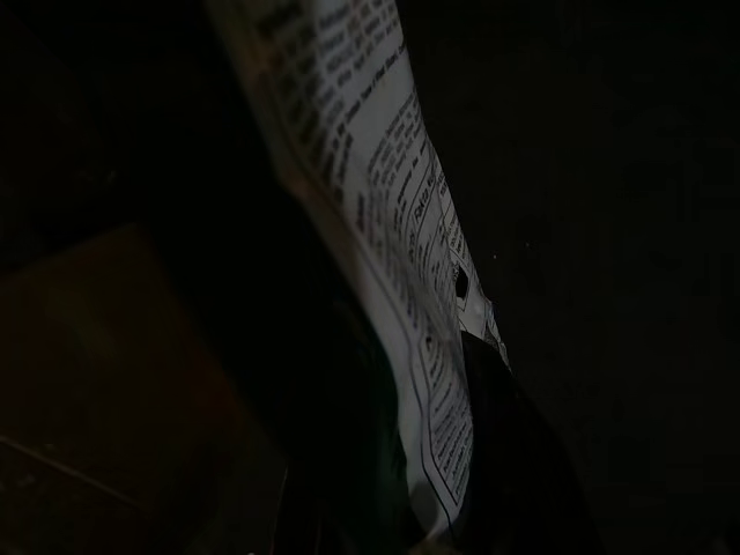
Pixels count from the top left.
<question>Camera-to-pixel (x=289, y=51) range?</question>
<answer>0.049 m</answer>
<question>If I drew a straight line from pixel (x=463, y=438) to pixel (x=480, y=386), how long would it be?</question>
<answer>0.010 m</answer>
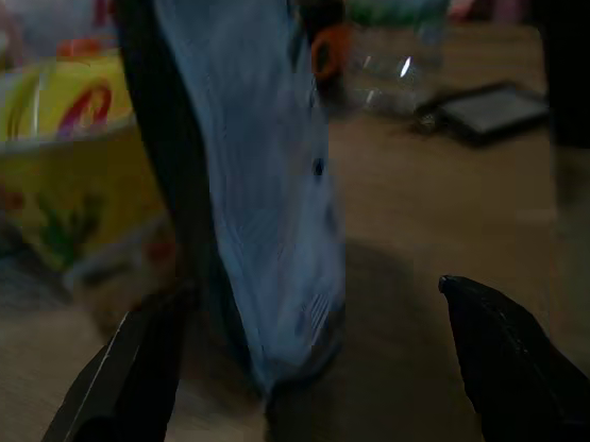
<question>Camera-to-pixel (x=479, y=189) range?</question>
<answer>0.251 m</answer>
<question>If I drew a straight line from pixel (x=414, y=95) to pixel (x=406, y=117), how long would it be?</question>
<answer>0.028 m</answer>
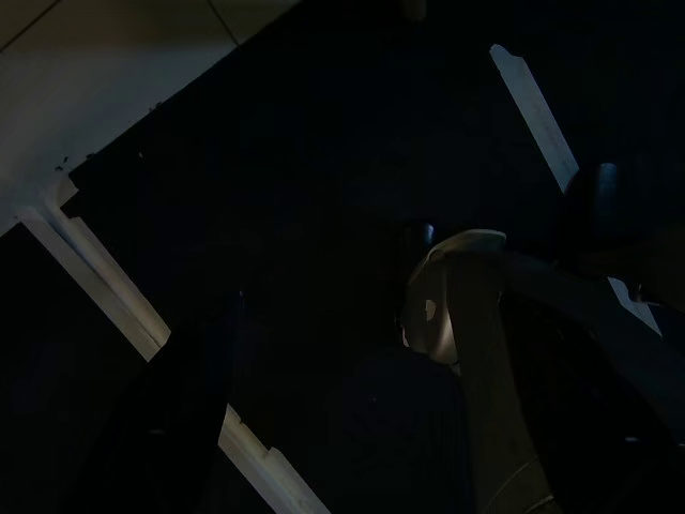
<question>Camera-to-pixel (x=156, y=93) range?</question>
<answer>0.578 m</answer>
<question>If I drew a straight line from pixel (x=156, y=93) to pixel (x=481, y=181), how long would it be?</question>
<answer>0.458 m</answer>
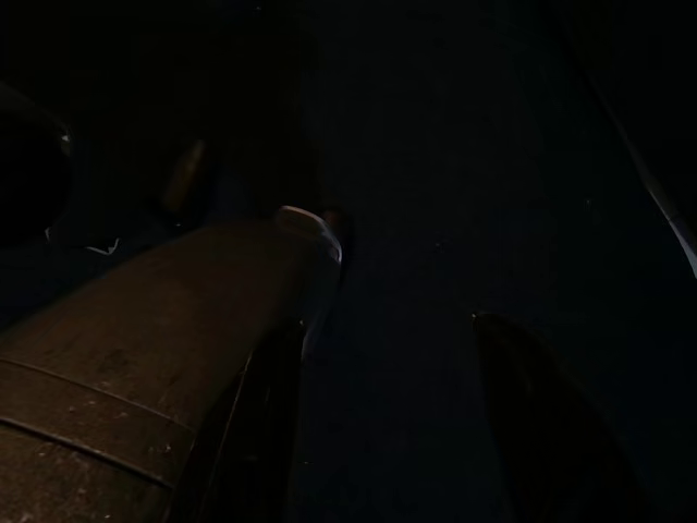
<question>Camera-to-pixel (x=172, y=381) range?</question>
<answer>0.098 m</answer>
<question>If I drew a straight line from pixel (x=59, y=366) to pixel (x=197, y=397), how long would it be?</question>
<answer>0.031 m</answer>
